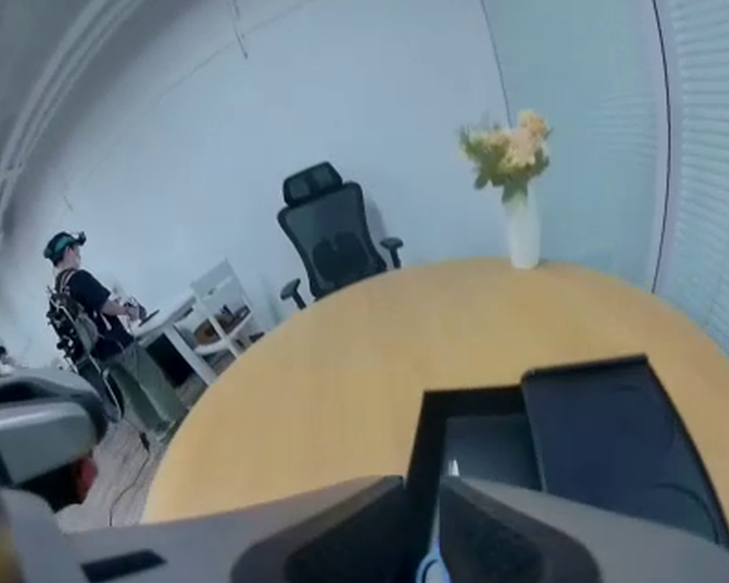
Operator: Between the surface at (535, 123) and the surface at (376, 198), which is further from where the shot was taken? Answer in JSON.
Robot: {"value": "surface at (376, 198)"}
Operator: How far is it from the surface at (374, 211) over to the container at (488, 442) (meters)? Answer in JSON.
Robot: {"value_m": 1.8}
